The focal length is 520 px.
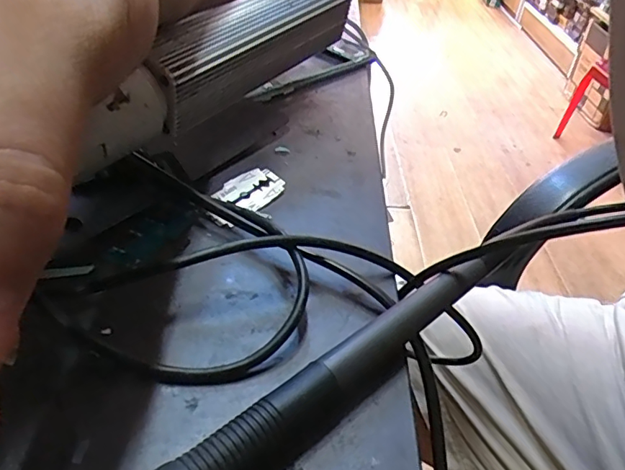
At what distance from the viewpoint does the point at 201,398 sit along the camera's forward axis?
155 mm

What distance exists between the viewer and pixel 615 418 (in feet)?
1.264

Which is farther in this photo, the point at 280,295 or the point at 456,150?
the point at 456,150

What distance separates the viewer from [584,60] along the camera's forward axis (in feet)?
7.017

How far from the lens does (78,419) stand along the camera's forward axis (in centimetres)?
14.5

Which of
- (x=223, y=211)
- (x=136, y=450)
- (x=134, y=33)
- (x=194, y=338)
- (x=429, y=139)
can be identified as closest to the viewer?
(x=134, y=33)

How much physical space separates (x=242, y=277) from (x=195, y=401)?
2.12 inches

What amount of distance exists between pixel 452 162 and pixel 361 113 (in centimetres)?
159.7

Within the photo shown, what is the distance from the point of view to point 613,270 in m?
1.440

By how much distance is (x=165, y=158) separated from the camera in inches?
9.32

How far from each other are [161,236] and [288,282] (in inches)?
2.16

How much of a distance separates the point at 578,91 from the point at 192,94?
2.010m

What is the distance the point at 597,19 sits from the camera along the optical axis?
2.171 meters

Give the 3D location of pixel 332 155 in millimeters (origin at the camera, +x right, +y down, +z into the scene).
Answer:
(10, -42, 273)

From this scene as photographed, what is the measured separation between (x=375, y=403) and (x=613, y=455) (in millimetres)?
313

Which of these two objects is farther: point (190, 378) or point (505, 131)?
point (505, 131)

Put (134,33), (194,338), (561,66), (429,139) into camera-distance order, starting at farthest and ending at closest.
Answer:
(561,66) > (429,139) > (194,338) > (134,33)

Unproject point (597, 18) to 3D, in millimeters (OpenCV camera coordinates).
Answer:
(1196, -909, 2179)

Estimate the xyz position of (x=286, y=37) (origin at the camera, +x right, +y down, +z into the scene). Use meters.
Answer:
(-0.012, -0.093, 0.245)

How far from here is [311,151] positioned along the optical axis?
273 millimetres

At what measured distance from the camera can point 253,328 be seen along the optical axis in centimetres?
17.8

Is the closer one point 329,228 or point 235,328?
point 235,328

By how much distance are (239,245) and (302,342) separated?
39mm
